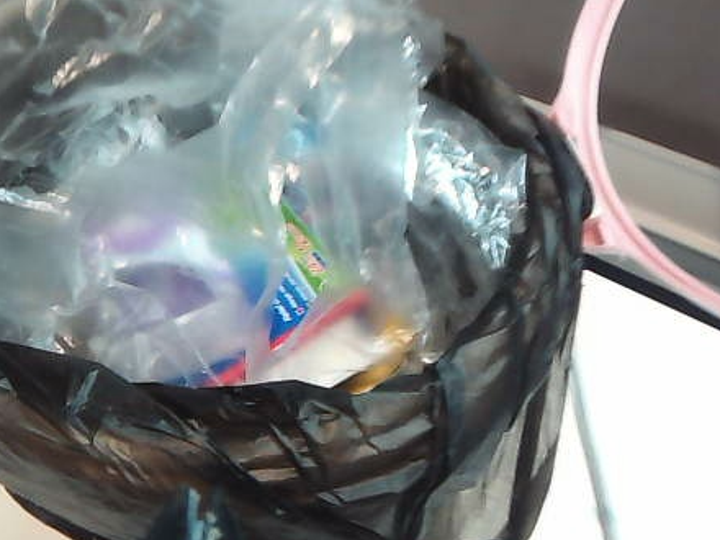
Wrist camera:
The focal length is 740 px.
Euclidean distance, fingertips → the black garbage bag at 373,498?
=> Approximately 116 millimeters.
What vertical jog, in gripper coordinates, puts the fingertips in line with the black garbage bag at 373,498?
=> Down by 86 millimeters.
